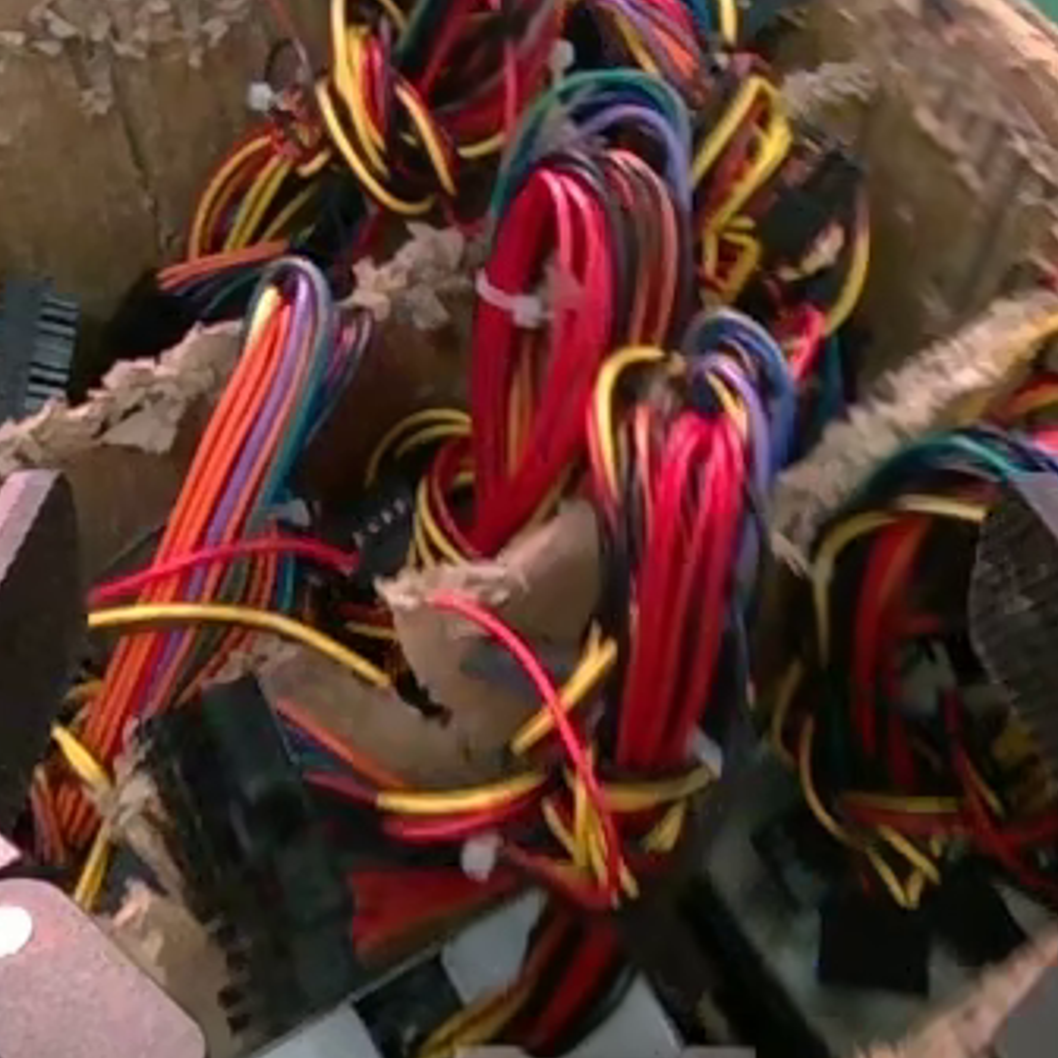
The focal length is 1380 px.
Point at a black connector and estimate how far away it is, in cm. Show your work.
Pixel: (247, 836)
Edges: (199, 694), (311, 1015)
Span in the image = sqrt((311 - 199)^2 + (1015 - 694)^2) = 340 px
Real span ≈ 5.5 cm
Distance from the camera = focal length * real span / span in the image = 1380 * 5.5 / 340 = 22.3 cm
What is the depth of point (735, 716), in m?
0.20
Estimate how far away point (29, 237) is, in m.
0.32
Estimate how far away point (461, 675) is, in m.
0.21
